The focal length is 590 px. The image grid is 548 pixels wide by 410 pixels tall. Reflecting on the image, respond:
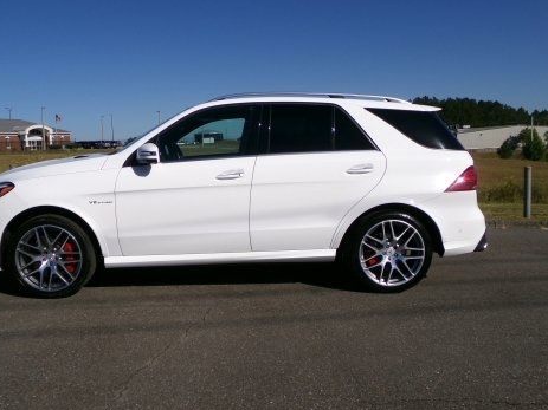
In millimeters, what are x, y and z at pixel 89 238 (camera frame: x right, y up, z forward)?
(-1646, -296, 5199)

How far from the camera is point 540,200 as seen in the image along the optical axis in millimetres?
14231

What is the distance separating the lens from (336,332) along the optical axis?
4499mm

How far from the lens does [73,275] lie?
523 centimetres

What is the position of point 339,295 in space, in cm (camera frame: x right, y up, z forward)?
(59, -83, 545)

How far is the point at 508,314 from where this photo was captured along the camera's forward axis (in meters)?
4.99

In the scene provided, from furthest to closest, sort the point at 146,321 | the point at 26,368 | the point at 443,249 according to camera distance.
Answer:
1. the point at 443,249
2. the point at 146,321
3. the point at 26,368

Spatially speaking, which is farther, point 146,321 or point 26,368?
point 146,321

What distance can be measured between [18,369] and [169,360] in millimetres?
975

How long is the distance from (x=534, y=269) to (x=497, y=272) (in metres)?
0.46

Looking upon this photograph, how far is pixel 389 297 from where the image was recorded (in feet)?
17.9

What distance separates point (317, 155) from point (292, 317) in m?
1.49

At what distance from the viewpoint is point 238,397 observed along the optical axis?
3.41 metres

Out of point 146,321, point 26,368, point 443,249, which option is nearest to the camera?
point 26,368

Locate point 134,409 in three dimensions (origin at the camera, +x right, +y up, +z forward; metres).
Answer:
(-0.77, -1.13, 3.24)

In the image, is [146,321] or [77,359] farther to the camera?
[146,321]

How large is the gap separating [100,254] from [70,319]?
746mm

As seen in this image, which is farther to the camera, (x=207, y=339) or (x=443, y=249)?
(x=443, y=249)

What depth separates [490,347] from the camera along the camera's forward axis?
4.24 metres

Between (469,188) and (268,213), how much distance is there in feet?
6.10

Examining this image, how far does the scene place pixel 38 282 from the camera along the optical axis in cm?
523

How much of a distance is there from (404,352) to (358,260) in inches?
56.7

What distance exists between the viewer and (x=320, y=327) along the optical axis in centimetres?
460
